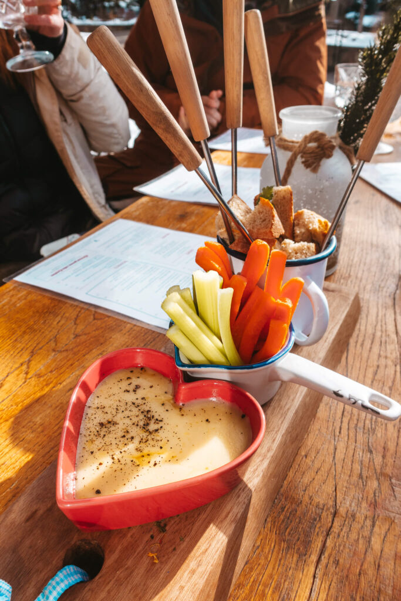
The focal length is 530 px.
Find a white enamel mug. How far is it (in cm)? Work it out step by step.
Position in the image: (309, 296)
Opposite edges: (218, 236), (326, 328)
Span in the image = √((326 − 218)² + (328 − 236)²) = 142 px
Real span ≈ 11.3 cm
Depth = focal length × real span / span in the image = 530 × 11.3 / 142 = 42.2 cm
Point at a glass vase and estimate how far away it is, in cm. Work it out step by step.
Position in the image: (302, 177)
Opposite edges: (300, 106), (332, 272)
Span in the image = √((332 − 300)² + (272 − 106)²) = 169 px
Real span ≈ 16.6 cm
Depth = focal length × real span / span in the image = 530 × 16.6 / 169 = 52.1 cm
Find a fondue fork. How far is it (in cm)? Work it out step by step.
Position in the image: (152, 110)
Opposite edges: (94, 30), (251, 242)
Span in the image = √((251 − 94)² + (242 − 30)²) = 264 px
Real span ≈ 16.8 cm
Depth = focal length × real span / span in the image = 530 × 16.8 / 264 = 33.7 cm
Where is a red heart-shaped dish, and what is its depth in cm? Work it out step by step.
Position in the image: (153, 495)
Opposite edges: (57, 503), (245, 392)
Span in the image = √((245 − 57)² + (503 − 392)²) = 218 px
Real span ≈ 13.6 cm
Depth = focal length × real span / span in the image = 530 × 13.6 / 218 = 33.1 cm
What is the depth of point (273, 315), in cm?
37.1
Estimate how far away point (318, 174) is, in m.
0.512
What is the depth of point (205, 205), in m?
0.753
